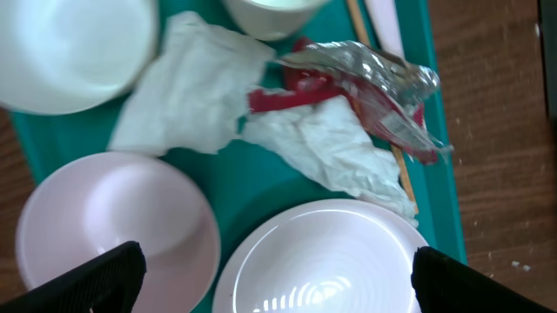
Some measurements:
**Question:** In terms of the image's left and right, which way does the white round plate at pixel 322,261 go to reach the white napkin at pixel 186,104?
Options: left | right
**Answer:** left

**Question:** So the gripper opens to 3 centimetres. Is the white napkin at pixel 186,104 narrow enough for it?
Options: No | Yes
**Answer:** No

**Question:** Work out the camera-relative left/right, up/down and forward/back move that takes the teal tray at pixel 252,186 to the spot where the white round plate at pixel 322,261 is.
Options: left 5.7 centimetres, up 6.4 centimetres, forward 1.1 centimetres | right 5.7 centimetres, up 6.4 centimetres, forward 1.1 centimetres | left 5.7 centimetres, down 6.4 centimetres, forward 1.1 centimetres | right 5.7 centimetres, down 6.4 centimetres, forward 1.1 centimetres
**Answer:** right 5.7 centimetres, down 6.4 centimetres, forward 1.1 centimetres

